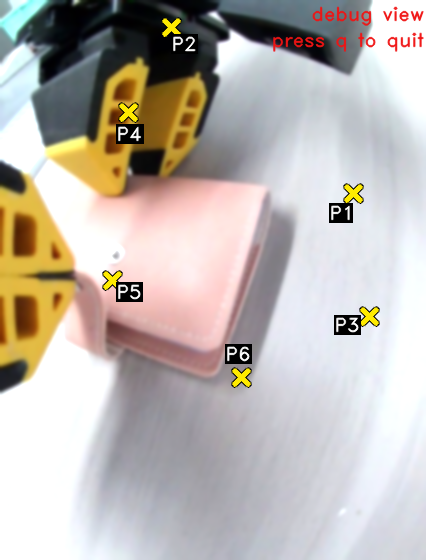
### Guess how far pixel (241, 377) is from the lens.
That's 0.106 metres.

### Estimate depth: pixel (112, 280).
It's about 0.110 metres away.

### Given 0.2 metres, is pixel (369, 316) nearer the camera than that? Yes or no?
yes

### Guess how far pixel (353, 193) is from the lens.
It's about 0.128 metres away.

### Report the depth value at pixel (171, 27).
0.092 metres, roughly.

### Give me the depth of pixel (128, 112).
It's 0.106 metres away.

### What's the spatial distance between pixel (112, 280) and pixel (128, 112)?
Roughly 0.068 metres.

